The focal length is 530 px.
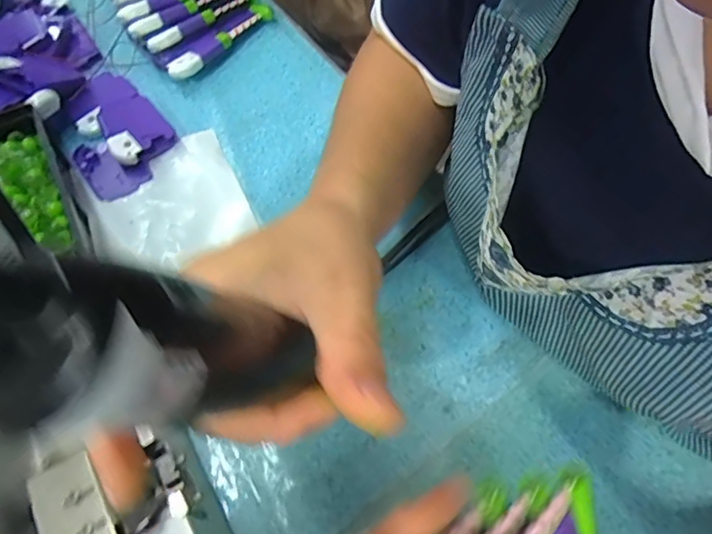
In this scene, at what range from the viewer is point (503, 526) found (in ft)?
0.636

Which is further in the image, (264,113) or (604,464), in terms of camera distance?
(264,113)

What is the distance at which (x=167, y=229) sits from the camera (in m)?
0.405

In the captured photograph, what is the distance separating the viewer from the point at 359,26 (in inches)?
31.37

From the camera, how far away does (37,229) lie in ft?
1.154

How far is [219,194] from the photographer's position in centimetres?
41.9

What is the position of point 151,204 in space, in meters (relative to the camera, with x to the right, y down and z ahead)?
(-0.160, -0.049, 0.415)

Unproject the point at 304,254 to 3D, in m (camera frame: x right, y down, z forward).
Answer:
(-0.019, -0.005, 0.197)

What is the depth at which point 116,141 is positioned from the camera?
423 mm

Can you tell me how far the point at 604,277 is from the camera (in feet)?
0.726

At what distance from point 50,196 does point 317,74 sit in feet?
0.808

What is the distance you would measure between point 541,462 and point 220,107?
0.371 metres

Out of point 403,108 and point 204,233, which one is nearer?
point 403,108

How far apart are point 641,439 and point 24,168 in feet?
1.466

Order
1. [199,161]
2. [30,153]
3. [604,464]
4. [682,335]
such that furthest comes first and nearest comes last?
[199,161], [30,153], [604,464], [682,335]

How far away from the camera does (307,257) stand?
19.5 centimetres

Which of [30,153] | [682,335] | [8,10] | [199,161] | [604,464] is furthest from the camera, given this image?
[8,10]

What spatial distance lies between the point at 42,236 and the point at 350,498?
0.253 m

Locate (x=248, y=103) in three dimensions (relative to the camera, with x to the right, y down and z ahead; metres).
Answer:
(-0.095, -0.145, 0.468)

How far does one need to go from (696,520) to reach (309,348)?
10.18 inches

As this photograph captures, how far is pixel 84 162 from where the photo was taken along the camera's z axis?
434 millimetres

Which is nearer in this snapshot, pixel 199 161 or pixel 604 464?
pixel 604 464

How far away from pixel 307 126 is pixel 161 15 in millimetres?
178
